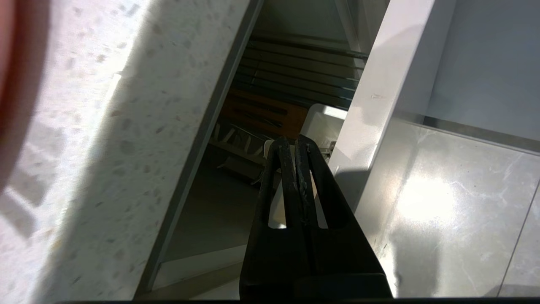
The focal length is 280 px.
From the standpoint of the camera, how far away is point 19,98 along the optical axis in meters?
0.120
